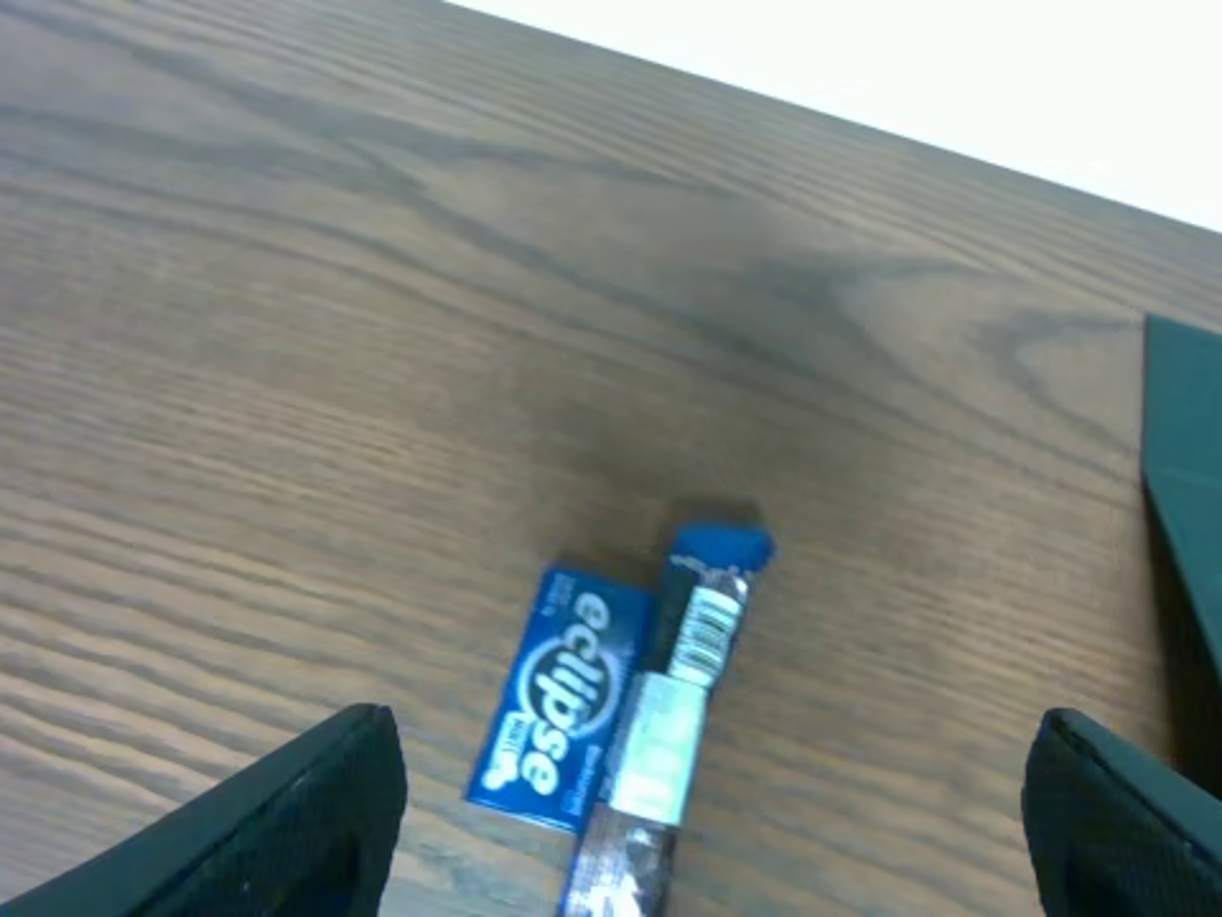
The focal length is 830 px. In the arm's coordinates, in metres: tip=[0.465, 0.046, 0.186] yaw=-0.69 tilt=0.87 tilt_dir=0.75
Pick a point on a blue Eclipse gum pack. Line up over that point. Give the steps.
Blue Eclipse gum pack: at (540, 762)
Spot straight below the gripper: (622, 792)
Error right in the image: about -0.024 m
Error up in the image: about 0.009 m
Image right, in the arm's axes = (cos(yaw), sin(yaw)) = (cos(-0.69), sin(-0.69)) = (0.771, -0.637)
Image up, in the arm's axes = (-sin(yaw), cos(yaw)) = (0.637, 0.771)
Move = error right * image right + error up * image up = -0.024 * (0.771, -0.637) + 0.009 * (0.637, 0.771) = (-0.013, 0.022) m
New position = tip + move = (0.465, 0.046) + (-0.013, 0.022) = (0.452, 0.068) m
Length of the move = sqrt((-0.013)^2 + 0.022^2) = 0.026 m
Lined up before moving (within 0.02 m)? 0.026 >= 0.02, so no
